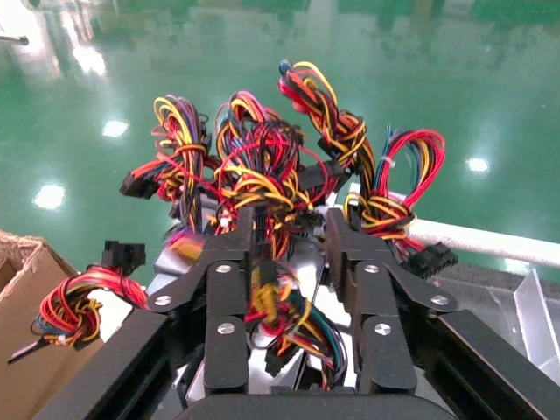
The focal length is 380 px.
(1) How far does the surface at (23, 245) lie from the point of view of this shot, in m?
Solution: 0.413 m
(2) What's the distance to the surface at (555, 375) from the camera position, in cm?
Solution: 37.3 cm
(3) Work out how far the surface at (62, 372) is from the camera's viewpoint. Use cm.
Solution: 43.2 cm
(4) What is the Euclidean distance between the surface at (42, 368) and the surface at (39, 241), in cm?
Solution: 14.1 cm
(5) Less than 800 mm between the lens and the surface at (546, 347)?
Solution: yes
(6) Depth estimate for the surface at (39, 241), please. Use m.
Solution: 0.414 m
